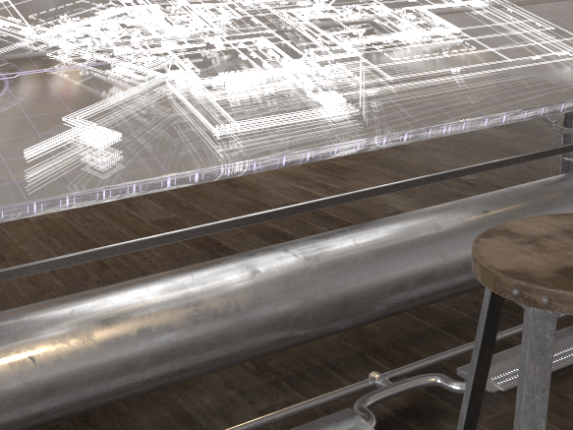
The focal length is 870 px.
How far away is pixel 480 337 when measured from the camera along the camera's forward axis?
1.27m

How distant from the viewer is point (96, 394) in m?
1.43

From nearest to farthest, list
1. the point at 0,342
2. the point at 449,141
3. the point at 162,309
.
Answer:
the point at 0,342
the point at 162,309
the point at 449,141

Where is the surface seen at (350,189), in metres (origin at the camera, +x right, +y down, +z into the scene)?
(0.25, -0.10, 3.37)

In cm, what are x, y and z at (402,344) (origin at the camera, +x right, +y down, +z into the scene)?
(27, 30, 206)

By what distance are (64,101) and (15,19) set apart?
347mm

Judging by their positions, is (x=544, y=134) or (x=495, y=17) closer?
(x=495, y=17)

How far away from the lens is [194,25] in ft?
5.38

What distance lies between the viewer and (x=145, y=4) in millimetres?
1703

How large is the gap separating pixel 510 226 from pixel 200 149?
450 millimetres

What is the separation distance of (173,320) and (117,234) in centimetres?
154

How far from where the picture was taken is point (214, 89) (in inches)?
55.7

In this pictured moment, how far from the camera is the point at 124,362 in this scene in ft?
4.70

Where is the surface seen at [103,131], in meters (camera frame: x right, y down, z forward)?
(-0.26, -0.12, 1.25)

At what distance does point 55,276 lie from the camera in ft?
8.54

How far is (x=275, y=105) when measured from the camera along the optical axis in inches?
54.6

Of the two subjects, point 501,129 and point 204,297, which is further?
point 501,129

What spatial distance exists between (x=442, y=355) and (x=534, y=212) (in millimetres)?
370

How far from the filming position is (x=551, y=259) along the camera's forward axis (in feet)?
3.59

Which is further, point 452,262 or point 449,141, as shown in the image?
point 449,141

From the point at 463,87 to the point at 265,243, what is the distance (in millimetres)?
1360

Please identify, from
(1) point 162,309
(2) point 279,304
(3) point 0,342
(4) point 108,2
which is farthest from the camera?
(4) point 108,2

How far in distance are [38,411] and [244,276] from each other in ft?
1.36
